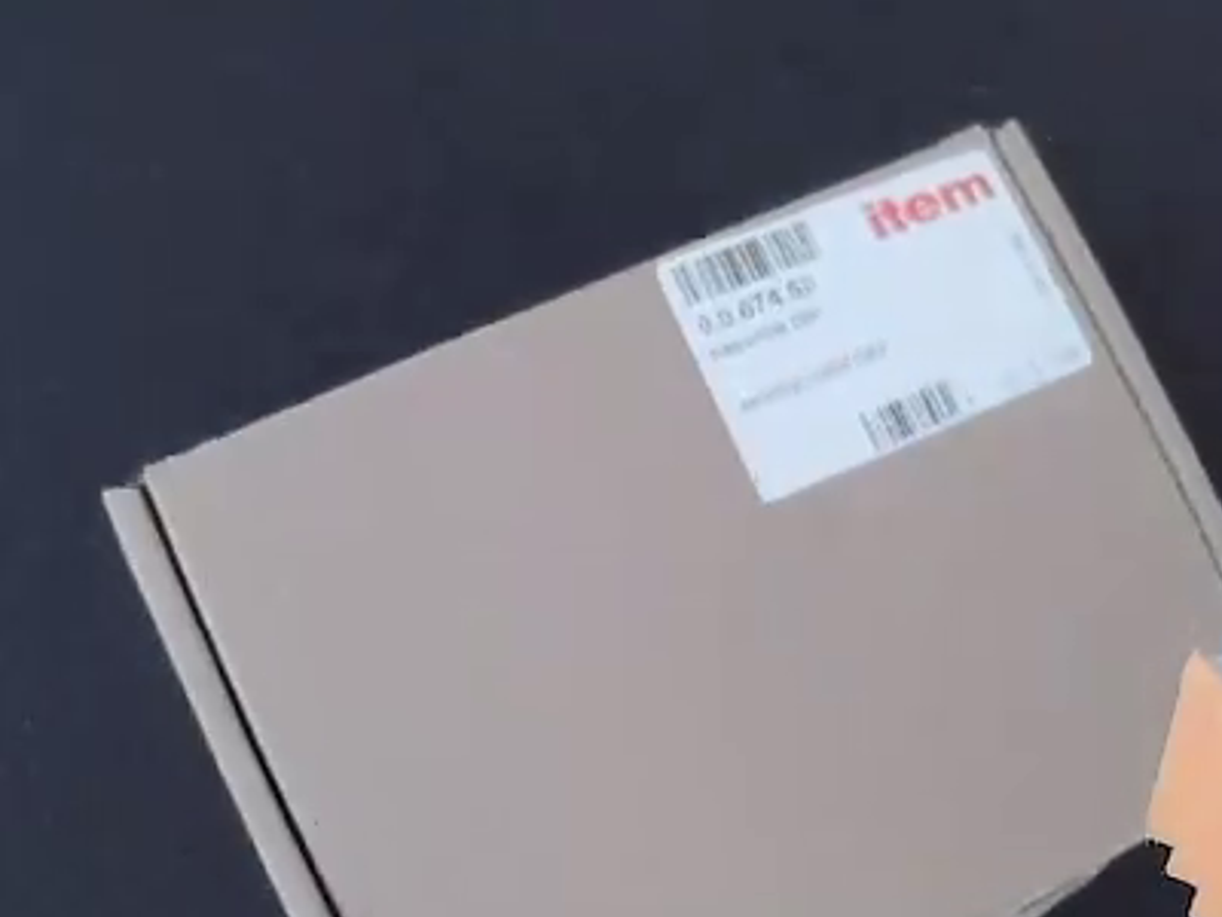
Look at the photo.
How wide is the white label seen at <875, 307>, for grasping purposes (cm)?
About 4.5 cm, judging by the image.
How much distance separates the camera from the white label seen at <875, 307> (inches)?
Looks like 11.1 in.
